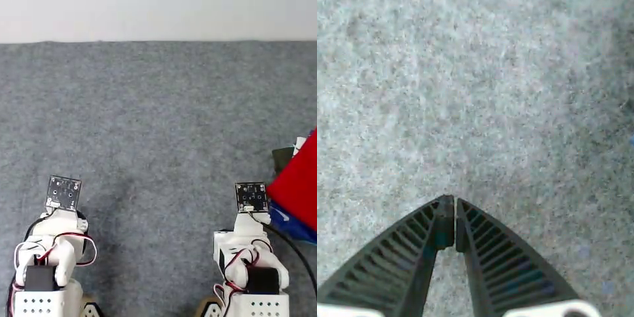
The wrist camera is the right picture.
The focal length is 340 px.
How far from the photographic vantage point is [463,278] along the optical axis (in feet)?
0.443

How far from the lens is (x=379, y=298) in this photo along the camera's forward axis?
7.9 centimetres

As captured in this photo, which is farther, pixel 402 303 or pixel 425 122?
pixel 425 122

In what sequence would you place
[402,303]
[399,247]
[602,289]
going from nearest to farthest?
1. [402,303]
2. [399,247]
3. [602,289]

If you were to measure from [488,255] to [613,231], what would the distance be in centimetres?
6.6

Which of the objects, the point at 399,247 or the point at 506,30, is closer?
the point at 399,247

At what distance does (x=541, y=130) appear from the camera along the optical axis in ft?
0.461

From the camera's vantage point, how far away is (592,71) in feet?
0.467

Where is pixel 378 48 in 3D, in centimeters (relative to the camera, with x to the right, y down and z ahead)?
(-4.1, -4.7, 14.3)

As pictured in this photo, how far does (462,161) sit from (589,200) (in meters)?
0.054

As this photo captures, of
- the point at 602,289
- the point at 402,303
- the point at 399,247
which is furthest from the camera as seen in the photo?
the point at 602,289

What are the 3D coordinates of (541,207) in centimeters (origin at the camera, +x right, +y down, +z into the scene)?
(2.7, 2.0, 13.8)

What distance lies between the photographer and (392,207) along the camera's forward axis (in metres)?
0.138

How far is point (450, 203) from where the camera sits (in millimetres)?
128

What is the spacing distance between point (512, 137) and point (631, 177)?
52 mm

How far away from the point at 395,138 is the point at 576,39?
88 mm

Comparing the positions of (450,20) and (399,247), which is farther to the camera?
(450,20)

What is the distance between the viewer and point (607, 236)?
137 mm

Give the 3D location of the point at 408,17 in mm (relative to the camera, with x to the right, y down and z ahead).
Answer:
(-29, -61, 144)

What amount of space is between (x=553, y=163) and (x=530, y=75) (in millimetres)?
39

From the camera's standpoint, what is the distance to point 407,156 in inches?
5.50

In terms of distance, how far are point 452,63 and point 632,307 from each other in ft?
0.406

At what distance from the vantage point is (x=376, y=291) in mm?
82
